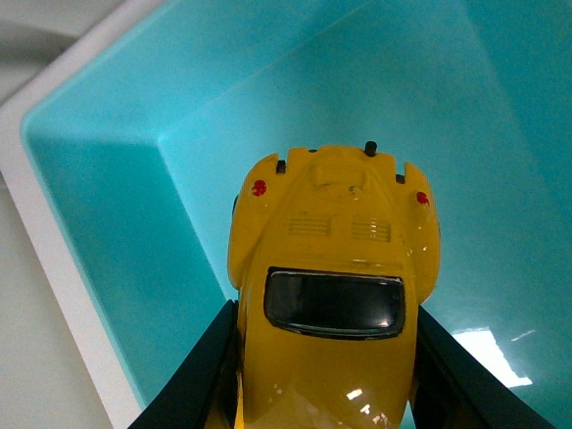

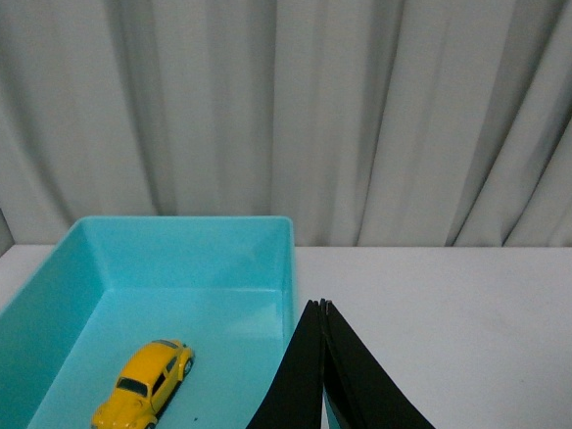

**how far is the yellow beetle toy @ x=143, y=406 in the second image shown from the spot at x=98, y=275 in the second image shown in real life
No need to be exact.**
Approximately 8 inches

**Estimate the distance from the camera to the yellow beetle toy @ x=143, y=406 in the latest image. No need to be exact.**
Approximately 12 inches

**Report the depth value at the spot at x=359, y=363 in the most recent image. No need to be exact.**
Approximately 3 inches

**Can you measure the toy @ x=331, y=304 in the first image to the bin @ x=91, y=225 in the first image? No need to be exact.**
Approximately 8 inches

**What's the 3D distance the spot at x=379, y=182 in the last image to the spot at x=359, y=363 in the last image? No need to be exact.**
Approximately 18 inches

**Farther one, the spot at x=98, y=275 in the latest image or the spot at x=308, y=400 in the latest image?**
The spot at x=98, y=275 in the latest image

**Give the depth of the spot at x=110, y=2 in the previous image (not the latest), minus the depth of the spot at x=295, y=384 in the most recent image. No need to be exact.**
7 inches

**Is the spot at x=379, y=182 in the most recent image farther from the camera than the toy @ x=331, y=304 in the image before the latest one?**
Yes

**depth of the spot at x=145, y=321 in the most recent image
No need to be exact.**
Approximately 17 inches

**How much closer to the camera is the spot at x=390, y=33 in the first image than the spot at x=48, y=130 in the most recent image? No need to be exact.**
9 inches

